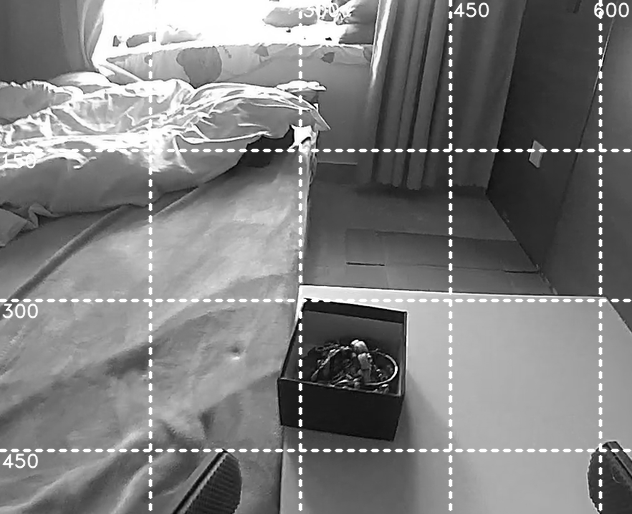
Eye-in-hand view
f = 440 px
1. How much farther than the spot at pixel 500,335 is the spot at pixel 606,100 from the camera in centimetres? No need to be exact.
About 55 cm
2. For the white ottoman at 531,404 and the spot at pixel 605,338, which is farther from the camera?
The spot at pixel 605,338
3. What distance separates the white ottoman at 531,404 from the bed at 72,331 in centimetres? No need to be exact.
About 53 cm
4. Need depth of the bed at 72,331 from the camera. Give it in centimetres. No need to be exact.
About 48 cm
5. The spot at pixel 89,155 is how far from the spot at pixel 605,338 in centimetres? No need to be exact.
About 93 cm
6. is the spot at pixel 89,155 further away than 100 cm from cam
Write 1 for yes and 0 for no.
0
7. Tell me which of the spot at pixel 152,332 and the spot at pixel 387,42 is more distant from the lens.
The spot at pixel 387,42
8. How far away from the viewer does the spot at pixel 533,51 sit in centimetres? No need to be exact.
About 150 cm
